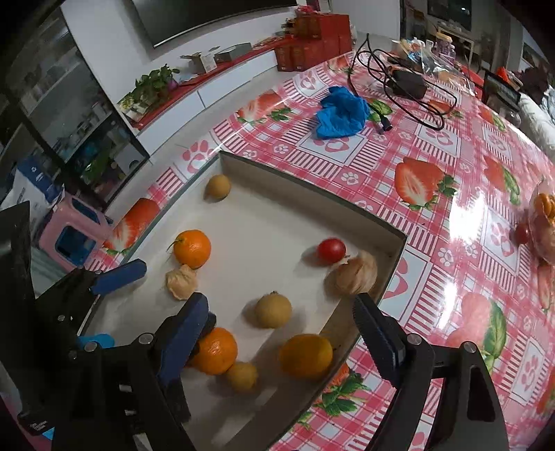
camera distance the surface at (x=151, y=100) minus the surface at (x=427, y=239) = 902 mm
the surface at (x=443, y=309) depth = 136 mm
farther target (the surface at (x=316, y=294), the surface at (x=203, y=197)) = the surface at (x=203, y=197)
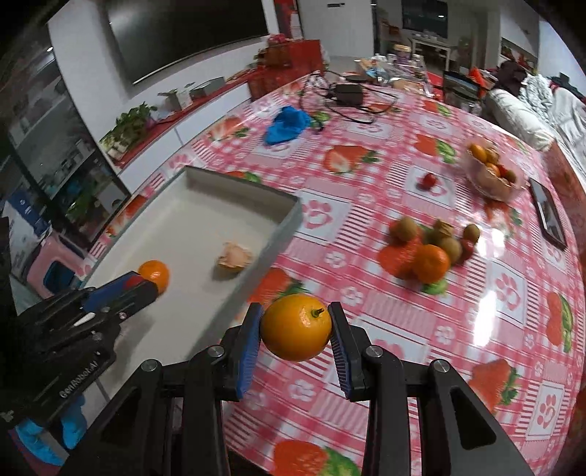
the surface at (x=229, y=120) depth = 376 mm
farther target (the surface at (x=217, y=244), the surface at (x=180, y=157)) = the surface at (x=180, y=157)
